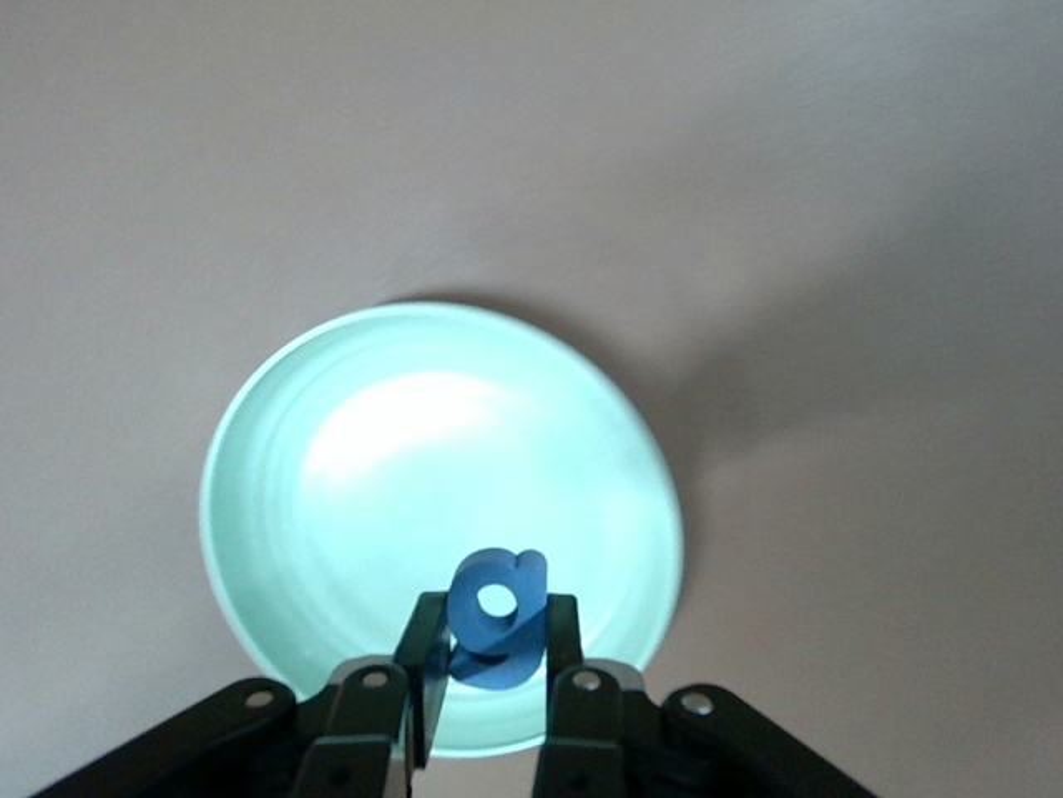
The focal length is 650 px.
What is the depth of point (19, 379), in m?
0.30
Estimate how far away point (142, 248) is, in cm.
27.6
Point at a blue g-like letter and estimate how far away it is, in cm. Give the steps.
Pixel: (500, 647)
Edges: (496, 549), (496, 689)
Size in the image = 689 - 549 = 140 px
True size: about 3.3 cm
Depth = focal length * true size / size in the image = 650 * 3.3 / 140 = 15.3 cm
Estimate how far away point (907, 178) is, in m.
0.24
